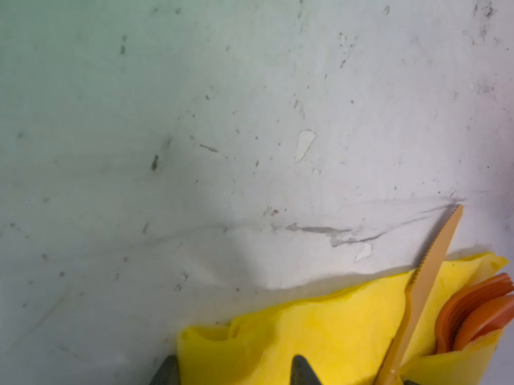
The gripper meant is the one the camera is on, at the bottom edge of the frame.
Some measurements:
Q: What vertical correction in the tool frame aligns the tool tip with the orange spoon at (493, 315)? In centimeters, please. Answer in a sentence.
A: For the arm to point straight at the orange spoon at (493, 315), its up/down shift in the gripper frame is 3.5 cm down.
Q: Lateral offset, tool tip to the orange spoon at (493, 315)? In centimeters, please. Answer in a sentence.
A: Centering the tool tip on the orange spoon at (493, 315) calls for a sideways translation of 13.8 cm to the right.
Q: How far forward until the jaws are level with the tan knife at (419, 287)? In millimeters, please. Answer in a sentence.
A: Moving straight along its axis, the tool tip reaches the level of the tan knife at (419, 287) after 52 mm.
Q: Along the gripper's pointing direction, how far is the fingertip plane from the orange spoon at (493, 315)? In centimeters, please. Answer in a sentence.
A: Counting only the direction the gripper points, the orange spoon at (493, 315) is ahead of the jaw tips by 5.5 cm.
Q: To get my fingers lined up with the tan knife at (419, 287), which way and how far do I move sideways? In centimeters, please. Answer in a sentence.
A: Centering the tool tip on the tan knife at (419, 287) calls for a sideways translation of 9.0 cm to the right.
